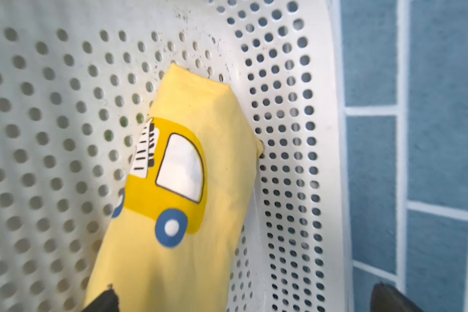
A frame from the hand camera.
Operator: How far in front of the tool tip does the white basket at column 327, row 69 sit along the gripper's pointing direction, ignoring sideways offset in mm?
Robot: About 124mm, forward only.
Operator: Could you work out how far sideways the hand has to go to line up with the white basket at column 327, row 69 in mm?
Robot: 60mm to the right, approximately.
Operator: If the hand keeps moving straight where it points, how far until the fingertips are level with the pillowcase at column 179, row 209 in mm?
Robot: That'd be 56mm.
Operator: The gripper must shift which way to line up with the pillowcase at column 179, row 209, left or right?
Robot: Looks like left.
